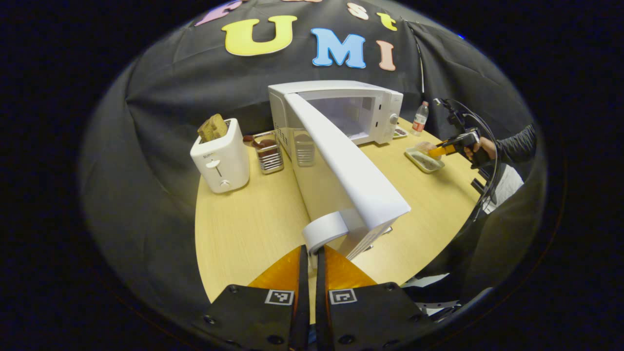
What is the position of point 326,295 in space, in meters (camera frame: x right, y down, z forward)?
(0.008, 0.074, 0.064)

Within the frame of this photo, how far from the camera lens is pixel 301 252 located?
0.12 meters

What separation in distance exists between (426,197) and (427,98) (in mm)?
1098

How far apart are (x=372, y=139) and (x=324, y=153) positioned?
0.53 metres

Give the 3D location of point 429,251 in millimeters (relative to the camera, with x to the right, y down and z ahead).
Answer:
(302, 210, 269)

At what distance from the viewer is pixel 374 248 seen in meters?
0.30

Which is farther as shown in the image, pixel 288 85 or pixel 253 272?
pixel 288 85

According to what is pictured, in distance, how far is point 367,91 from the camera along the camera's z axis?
1.309ft

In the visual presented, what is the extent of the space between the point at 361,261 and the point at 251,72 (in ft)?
2.71

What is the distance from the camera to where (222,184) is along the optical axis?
0.38 metres

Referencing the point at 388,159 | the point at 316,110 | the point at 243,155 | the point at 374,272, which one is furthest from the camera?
the point at 388,159

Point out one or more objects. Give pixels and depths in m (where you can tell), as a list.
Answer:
- toaster (219, 156): 0.327 m
- wire rack (269, 153)

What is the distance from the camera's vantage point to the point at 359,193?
0.10 meters

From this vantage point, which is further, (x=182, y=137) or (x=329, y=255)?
(x=182, y=137)

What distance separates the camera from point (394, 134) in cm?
67.1

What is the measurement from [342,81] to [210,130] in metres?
0.56

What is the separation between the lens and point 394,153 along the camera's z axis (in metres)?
0.57

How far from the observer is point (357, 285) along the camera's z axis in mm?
71
